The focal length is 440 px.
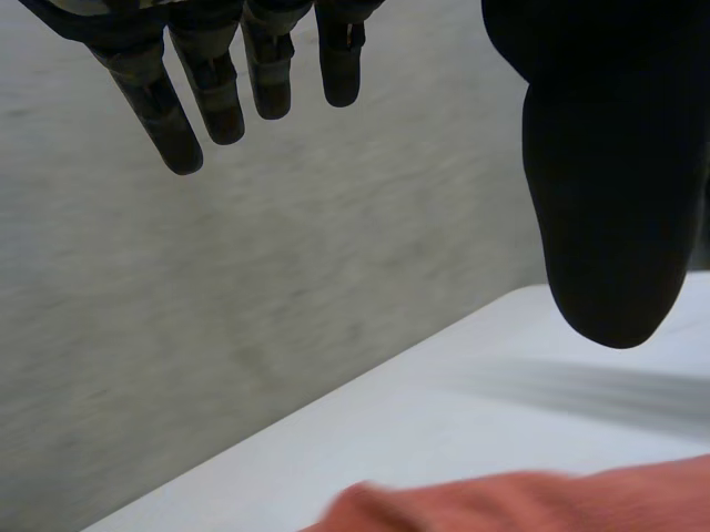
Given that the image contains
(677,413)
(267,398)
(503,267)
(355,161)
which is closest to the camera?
(677,413)

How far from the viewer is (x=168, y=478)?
56.4 centimetres

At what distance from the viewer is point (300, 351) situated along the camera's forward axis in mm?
681

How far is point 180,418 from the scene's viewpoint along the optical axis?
1.901ft

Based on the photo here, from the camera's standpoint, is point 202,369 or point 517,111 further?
point 517,111

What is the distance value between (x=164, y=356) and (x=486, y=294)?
635 mm

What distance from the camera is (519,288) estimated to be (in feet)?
3.22

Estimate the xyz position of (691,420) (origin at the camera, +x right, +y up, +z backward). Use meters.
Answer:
(0.277, -0.125, -0.356)

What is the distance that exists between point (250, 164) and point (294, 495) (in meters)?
0.46

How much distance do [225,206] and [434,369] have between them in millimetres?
390

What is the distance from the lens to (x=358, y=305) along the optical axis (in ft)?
2.45

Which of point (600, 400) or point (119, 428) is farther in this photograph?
point (119, 428)

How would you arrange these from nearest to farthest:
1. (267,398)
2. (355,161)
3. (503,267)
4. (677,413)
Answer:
(677,413) → (267,398) → (355,161) → (503,267)

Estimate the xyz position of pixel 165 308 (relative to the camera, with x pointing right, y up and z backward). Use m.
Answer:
(-0.254, -0.052, -0.581)

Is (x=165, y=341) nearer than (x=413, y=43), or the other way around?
(x=165, y=341)

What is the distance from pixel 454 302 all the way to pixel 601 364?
38.4cm

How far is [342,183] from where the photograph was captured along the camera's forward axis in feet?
2.45

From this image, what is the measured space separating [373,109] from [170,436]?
2.052ft

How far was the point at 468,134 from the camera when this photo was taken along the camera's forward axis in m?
0.93

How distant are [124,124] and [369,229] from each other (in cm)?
40.4

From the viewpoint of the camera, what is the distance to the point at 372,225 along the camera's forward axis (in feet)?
2.54

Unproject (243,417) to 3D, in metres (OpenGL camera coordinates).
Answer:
(-0.162, -0.213, -0.625)

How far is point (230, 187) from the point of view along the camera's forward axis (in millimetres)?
641
